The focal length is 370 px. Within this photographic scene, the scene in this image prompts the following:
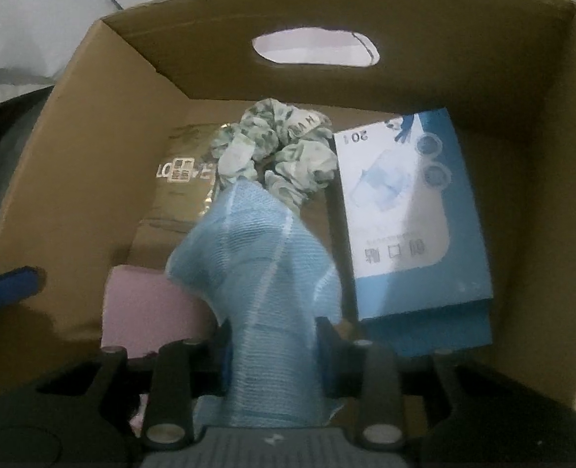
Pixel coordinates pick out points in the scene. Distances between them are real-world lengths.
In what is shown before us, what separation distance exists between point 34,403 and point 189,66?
0.25m

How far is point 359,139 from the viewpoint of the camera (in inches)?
8.57

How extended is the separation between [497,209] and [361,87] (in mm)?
115

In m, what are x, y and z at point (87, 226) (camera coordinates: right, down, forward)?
(-0.135, -0.006, 0.223)

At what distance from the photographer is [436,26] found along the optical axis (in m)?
0.15

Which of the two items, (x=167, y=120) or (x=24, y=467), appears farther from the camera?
(x=167, y=120)

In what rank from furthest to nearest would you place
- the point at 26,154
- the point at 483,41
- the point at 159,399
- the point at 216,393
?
the point at 26,154, the point at 483,41, the point at 216,393, the point at 159,399

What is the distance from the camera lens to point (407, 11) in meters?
0.15

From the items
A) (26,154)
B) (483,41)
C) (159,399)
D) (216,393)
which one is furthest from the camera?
(26,154)

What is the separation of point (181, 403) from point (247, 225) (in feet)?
0.26

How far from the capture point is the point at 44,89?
3.554ft

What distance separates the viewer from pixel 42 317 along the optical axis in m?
0.19

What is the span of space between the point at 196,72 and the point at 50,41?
1071 mm

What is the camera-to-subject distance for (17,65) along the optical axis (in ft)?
2.76

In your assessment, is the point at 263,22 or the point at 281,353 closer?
the point at 281,353

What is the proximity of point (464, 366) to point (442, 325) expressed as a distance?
110 millimetres

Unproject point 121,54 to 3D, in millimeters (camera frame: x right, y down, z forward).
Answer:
(-117, -129, 222)

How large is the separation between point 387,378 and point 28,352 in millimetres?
220

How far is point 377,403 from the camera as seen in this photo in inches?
2.63

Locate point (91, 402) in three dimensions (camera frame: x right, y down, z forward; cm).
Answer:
(-3.8, 3.3, 6.0)

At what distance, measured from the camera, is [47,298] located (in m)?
0.20

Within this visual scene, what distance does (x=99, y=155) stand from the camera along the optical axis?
22.4 cm

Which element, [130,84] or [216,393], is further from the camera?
[130,84]
